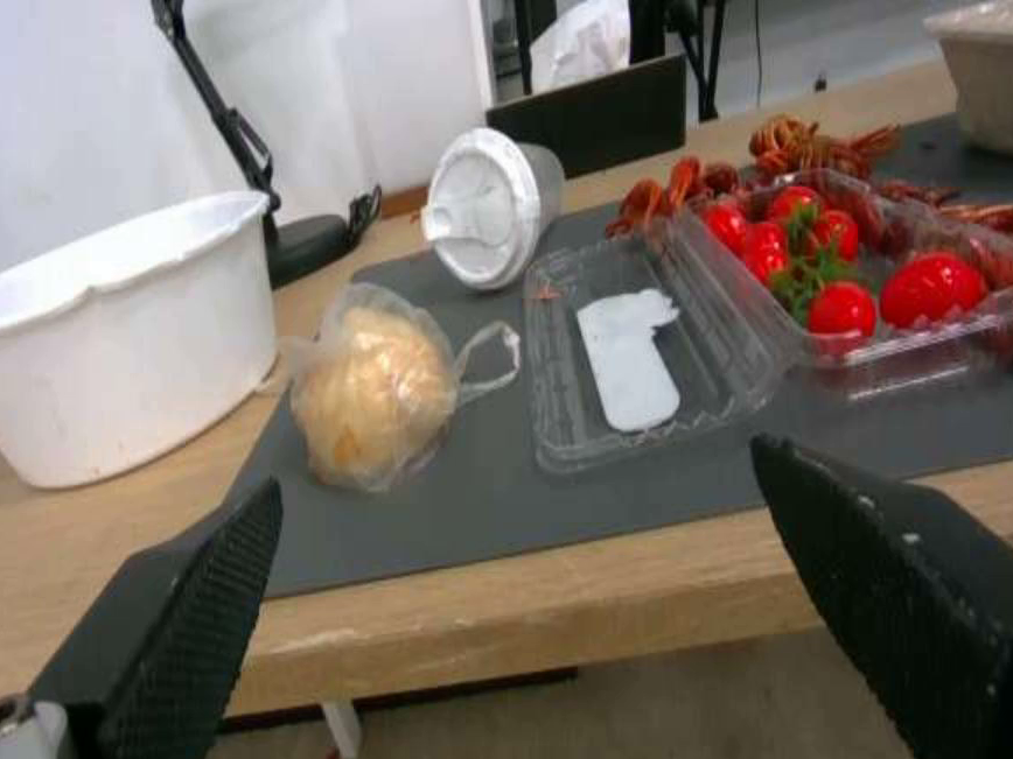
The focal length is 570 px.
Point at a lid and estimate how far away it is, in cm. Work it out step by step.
Pixel: (483, 199)
Edges: (429, 190), (538, 226)
Size in pixels = sqrt((538 - 429)^2 + (226 - 190)^2) = 115 px
Physical size ≈ 8.7 cm
Distance = focal length * physical size / size in pixels = 570 * 8.7 / 115 = 43.1 cm
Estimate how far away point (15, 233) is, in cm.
85.8
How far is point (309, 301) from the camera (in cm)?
56.4
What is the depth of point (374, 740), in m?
1.173
